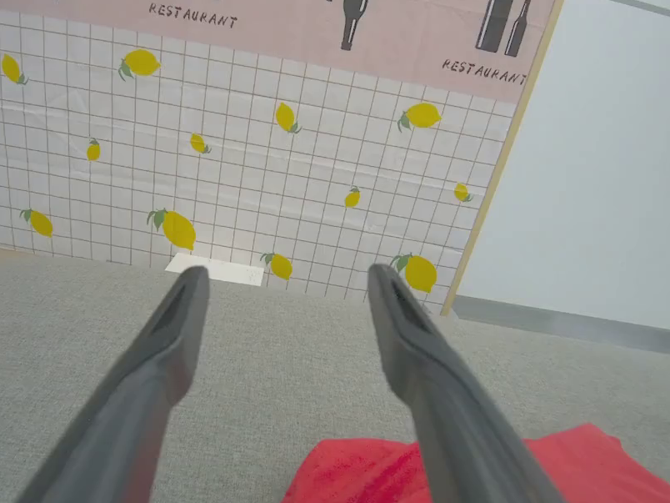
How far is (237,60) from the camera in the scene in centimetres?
79.2

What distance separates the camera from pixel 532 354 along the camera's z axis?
1.523 ft

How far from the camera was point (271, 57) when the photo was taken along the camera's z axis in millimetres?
797

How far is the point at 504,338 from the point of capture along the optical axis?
1.588ft

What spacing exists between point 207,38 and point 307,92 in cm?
22.6

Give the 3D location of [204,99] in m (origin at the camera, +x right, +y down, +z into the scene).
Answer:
(-0.272, -0.320, 0.815)

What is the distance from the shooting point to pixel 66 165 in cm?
84.1

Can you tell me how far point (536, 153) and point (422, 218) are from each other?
1.148ft

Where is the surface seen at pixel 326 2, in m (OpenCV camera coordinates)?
(-0.017, -0.476, 0.772)

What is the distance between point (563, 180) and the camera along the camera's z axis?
110.2 cm

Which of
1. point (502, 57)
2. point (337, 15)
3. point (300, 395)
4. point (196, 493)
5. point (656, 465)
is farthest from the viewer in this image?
point (502, 57)

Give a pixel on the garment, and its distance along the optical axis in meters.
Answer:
[356,490], 0.212 meters

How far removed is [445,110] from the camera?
2.873 feet

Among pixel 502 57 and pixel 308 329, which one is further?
pixel 502 57

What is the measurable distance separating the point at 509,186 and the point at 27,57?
1.150 metres

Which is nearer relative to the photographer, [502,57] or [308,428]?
[308,428]

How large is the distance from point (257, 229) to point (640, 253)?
3.422 ft

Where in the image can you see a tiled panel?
[207,157]

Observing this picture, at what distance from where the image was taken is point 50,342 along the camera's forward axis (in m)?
0.298
